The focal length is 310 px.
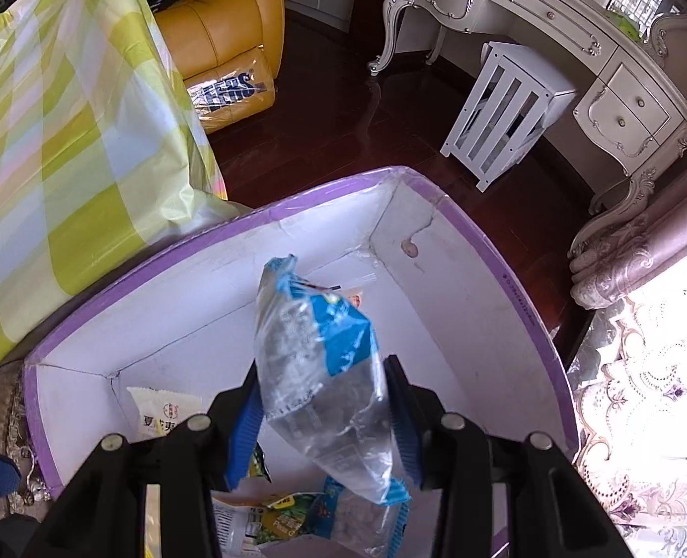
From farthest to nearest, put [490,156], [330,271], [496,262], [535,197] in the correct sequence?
[535,197], [490,156], [330,271], [496,262]

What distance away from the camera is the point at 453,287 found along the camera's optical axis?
22.6cm

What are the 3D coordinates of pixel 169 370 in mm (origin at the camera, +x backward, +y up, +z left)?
(-225, -78, 149)

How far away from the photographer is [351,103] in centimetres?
108.8

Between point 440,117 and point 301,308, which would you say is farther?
point 440,117

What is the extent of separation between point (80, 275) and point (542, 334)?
276 mm

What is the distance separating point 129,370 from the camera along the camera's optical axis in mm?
216

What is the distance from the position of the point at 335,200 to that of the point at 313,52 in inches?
60.07

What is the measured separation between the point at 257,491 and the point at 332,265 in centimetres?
20.9

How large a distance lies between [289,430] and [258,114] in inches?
45.05

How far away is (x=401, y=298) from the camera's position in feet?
0.926

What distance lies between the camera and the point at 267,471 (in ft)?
0.651

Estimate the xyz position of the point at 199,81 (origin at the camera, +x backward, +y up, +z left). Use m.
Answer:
(-0.663, 0.567, 0.397)

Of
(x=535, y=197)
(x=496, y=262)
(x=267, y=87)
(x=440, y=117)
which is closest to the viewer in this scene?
(x=496, y=262)

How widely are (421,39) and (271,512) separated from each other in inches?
70.65

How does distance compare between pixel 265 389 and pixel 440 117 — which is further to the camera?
pixel 440 117

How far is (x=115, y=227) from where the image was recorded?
0.126 metres

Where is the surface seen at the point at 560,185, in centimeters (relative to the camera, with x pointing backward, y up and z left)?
(-114.4, 45.5, -104.2)

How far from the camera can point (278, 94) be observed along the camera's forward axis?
3.418ft

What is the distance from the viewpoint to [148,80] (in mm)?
125

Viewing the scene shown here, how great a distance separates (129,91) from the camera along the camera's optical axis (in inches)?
5.02

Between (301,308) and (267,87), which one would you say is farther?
(267,87)

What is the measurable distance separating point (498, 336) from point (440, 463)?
6.29 inches
